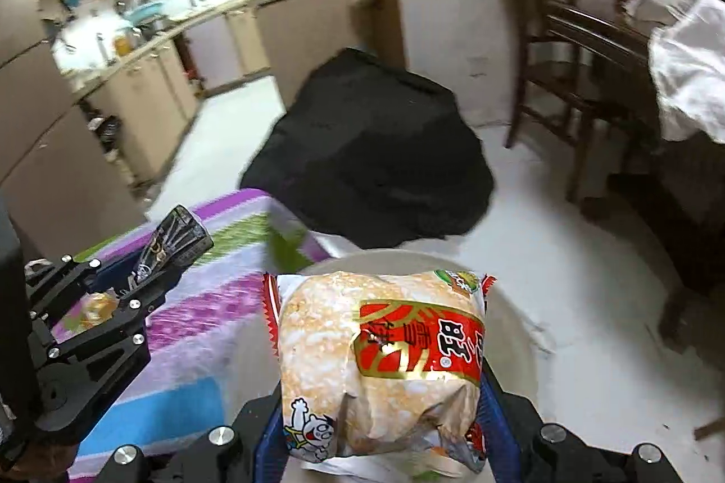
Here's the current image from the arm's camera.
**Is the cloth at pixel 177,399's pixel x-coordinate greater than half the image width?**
No.

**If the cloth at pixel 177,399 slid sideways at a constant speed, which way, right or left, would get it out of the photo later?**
Right.

